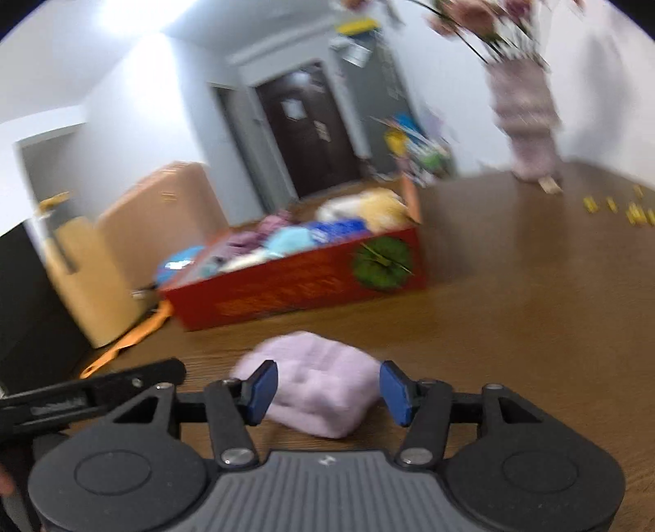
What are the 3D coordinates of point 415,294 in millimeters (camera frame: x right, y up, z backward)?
(82, 1, -284)

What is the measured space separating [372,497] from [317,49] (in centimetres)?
505.1

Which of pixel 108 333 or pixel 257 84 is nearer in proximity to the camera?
pixel 108 333

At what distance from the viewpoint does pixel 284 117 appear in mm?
4124

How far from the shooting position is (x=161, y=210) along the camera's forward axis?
55.3 cm

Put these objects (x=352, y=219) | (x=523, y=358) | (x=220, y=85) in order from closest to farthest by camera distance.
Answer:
(x=523, y=358) → (x=352, y=219) → (x=220, y=85)

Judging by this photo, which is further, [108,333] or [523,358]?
[108,333]

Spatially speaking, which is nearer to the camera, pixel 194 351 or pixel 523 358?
pixel 523 358

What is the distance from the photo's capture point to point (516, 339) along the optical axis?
0.629 ft

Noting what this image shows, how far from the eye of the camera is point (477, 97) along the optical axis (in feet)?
3.29

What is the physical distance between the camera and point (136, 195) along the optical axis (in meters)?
0.54

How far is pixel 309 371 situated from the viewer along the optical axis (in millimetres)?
177

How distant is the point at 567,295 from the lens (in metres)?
0.20

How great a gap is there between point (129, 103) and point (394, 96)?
2682mm

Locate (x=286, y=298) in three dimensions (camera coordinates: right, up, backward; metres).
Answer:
(-0.045, -0.003, -0.318)

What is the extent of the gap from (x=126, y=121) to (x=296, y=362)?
11.322 ft

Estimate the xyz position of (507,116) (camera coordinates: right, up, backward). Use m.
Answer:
(0.322, 0.323, -0.408)

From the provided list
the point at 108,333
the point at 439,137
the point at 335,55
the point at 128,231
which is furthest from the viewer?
the point at 335,55

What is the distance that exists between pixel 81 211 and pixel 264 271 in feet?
13.35

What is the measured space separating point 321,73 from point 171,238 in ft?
14.70

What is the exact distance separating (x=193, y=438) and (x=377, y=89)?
3080 mm

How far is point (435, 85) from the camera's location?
1490mm

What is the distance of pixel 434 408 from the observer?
8.0 centimetres
